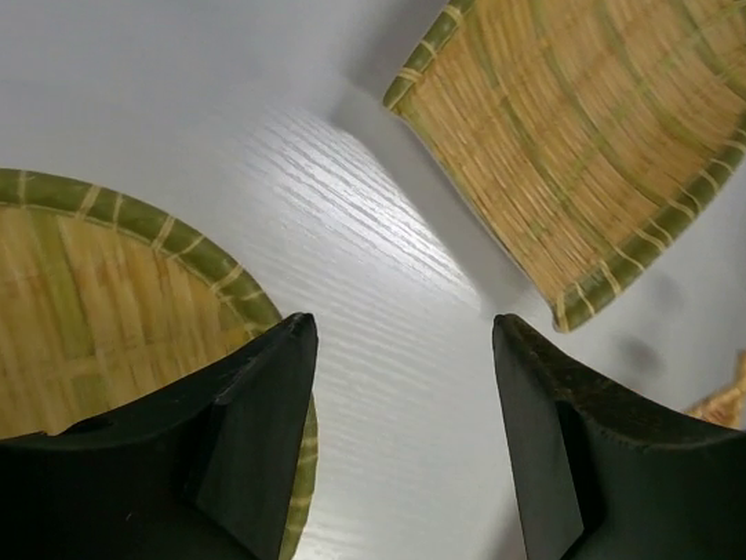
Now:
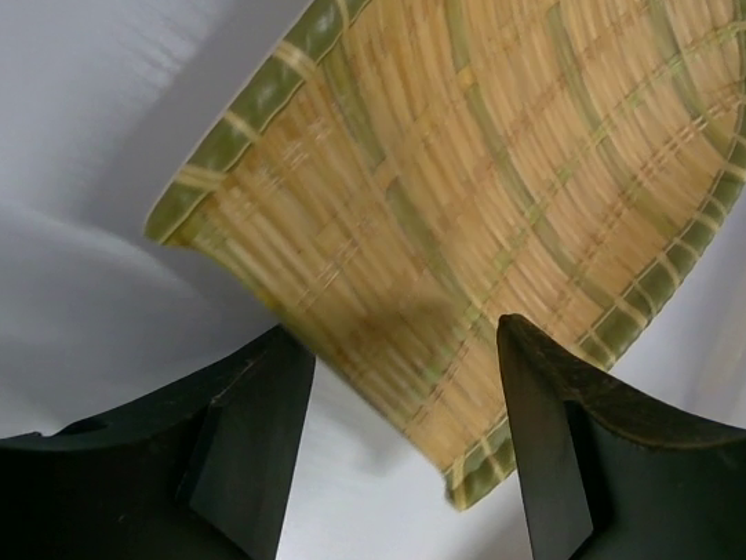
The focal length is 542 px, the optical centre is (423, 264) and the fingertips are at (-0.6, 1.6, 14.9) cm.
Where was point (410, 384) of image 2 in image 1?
[523, 231]
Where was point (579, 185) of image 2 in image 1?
[631, 122]
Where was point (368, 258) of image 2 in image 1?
[493, 143]
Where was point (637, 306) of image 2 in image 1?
[686, 204]
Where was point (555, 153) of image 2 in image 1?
[609, 99]
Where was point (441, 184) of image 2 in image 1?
[533, 108]
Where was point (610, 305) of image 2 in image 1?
[663, 204]
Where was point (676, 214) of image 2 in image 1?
[710, 142]
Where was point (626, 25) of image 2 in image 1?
[653, 11]
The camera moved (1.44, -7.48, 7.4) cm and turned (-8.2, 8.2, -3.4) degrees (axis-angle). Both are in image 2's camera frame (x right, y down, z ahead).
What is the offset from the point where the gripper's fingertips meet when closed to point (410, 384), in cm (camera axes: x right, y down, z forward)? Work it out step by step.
Match in image 1: (523, 231)
Lens distortion: small
Without the rotation = (523, 231) rotated by (8.2, -8.2, 3.4) degrees = (449, 157)
Disparity in y = 157 - 384 = -227 px
Pixels from centre = 157 - 264 = -107 px
Depth = (focal length × move down - pixels from centre × move ahead) / disparity = (542 × (-7.48) - (-107) × 7.4) / (-227) = (-4054.16 - (-791.8)) / (-227) = -3262.36 / (-227) = 14.4 cm
Right of the camera = (x - centre x) × depth / focal length = (410 - 423) × 14.4 / 542 = -0.3 cm
Down from the camera = (y - centre y) × depth / focal length = (384 - 264) × 14.4 / 542 = 3.2 cm
From the fingertips = (right, down, depth) - fingertips = (-0.3, 3.2, 14.4) - (-0.6, 1.6, 14.9) = (0.3, 1.6, -0.5) cm
Would closing now pinch that exact spot? yes
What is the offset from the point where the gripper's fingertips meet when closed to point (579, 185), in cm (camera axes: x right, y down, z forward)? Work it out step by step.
Match in image 1: (631, 122)
Lens distortion: small
Without the rotation = (631, 122) rotated by (8.2, -8.2, 3.4) degrees = (564, 54)
Disparity in y = 54 - 185 = -131 px
Pixels from centre = 54 - 264 = -210 px
Depth = (focal length × move down - pixels from centre × move ahead) / disparity = (542 × (-7.48) - (-210) × 7.4) / (-131) = (-4054.16 - (-1554)) / (-131) = -2500.16 / (-131) = 19.1 cm
Right of the camera = (x - centre x) × depth / focal length = (579 - 423) × 19.1 / 542 = 5.5 cm
Down from the camera = (y - centre y) × depth / focal length = (185 - 264) × 19.1 / 542 = -2.8 cm
From the fingertips = (right, down, depth) - fingertips = (5.5, -2.8, 19.1) - (-0.6, 1.6, 14.9) = (6.1, -4.4, 4.2) cm
Would closing now pinch that exact spot? no
